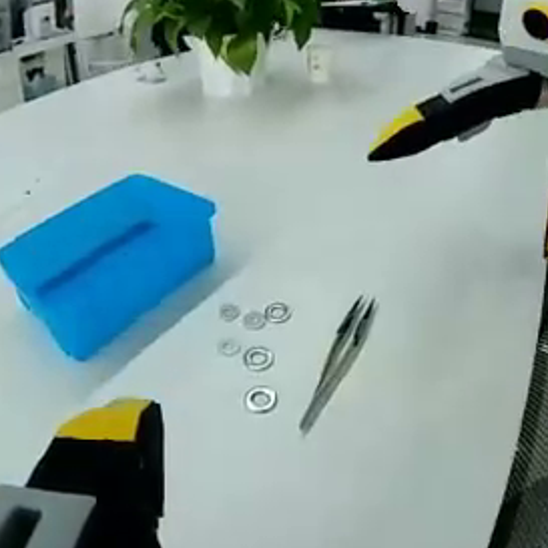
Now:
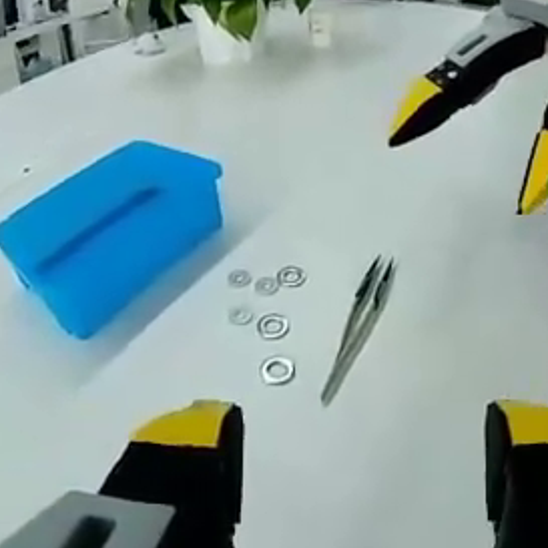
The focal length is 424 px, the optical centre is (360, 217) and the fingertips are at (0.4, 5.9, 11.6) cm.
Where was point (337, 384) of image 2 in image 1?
[316, 414]
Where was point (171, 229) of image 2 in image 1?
[166, 261]
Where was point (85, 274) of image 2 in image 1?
[83, 299]
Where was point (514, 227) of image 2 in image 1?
[497, 269]
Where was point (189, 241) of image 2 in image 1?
[183, 274]
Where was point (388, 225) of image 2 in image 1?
[372, 264]
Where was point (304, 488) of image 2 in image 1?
[284, 510]
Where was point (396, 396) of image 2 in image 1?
[372, 427]
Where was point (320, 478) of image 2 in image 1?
[297, 500]
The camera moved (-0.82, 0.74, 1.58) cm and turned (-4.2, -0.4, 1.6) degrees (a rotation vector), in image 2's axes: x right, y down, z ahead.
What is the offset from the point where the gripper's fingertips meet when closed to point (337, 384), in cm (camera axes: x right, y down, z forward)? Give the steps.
Match in image 1: (316, 414)
Lens distortion: too large to triangulate
Estimated depth ≈ 21.8 cm
Right of the camera ≈ -1.2 cm
Down from the camera ≈ 9.1 cm
Offset = (right, down, depth) − fingertips = (-1.2, 9.1, 21.8) − (0.4, 5.9, 11.6) = (-1.6, 3.2, 10.2) cm
Between the fingers? no
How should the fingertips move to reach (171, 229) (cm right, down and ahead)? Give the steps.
Match in image 1: (166, 261)
Lens distortion: too large to triangulate
Estimated depth ≈ 28.0 cm
Right of the camera ≈ -13.4 cm
Down from the camera ≈ 0.9 cm
Offset = (right, down, depth) − fingertips = (-13.4, 0.9, 28.0) − (0.4, 5.9, 11.6) = (-13.8, -5.0, 16.4) cm
Between the fingers? no
